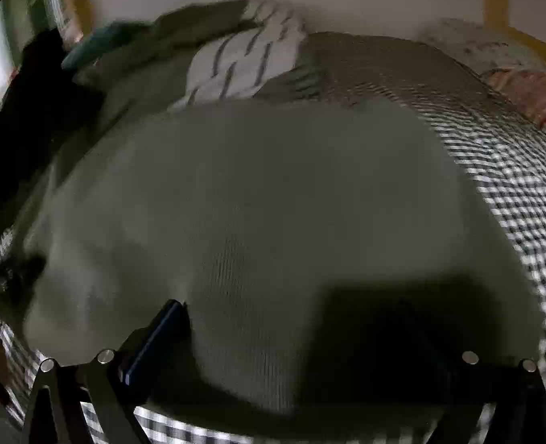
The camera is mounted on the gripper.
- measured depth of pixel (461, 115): 268mm
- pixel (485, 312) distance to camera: 92mm
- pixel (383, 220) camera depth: 129mm
